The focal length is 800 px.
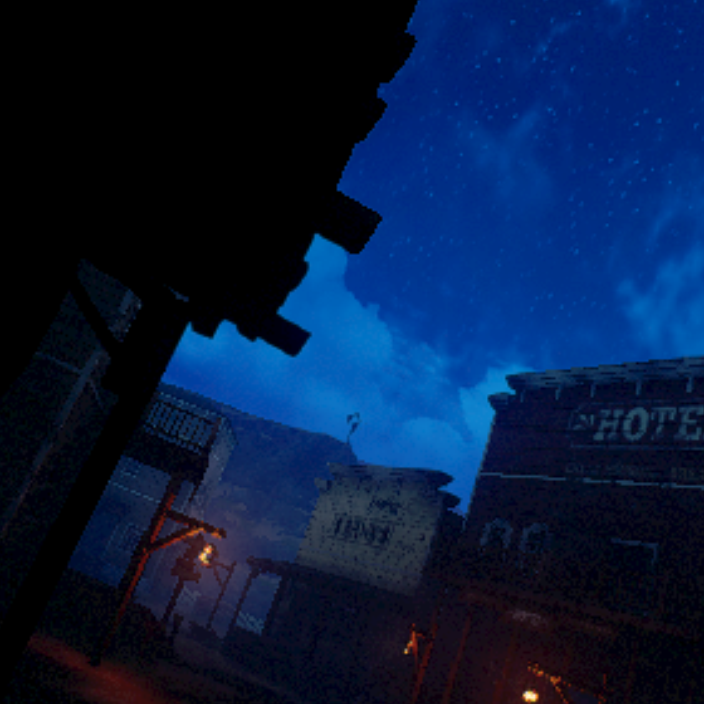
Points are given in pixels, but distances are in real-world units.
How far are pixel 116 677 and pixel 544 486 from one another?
53.2 ft

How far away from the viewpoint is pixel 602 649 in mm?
24361

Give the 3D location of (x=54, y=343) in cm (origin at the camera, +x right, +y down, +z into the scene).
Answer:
(-685, -30, 1896)

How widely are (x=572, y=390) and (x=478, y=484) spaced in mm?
5169

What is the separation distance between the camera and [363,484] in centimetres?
3866

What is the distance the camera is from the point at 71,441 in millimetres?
20843

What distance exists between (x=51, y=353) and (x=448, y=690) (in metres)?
14.4

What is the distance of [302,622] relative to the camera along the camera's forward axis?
37.5 meters

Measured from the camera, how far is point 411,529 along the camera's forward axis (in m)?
34.1

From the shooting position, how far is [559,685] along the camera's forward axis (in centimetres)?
1795

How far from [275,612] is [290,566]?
5.94 ft

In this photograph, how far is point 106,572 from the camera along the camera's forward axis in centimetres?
6045

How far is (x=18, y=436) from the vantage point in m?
18.4

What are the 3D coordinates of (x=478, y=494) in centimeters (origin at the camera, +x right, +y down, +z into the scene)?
(475, 506, 3164)

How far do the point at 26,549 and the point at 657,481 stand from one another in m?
17.6

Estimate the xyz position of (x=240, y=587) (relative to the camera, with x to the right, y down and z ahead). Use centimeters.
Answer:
(-873, 1772, 6824)

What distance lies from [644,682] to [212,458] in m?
36.4

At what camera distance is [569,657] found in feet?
71.2
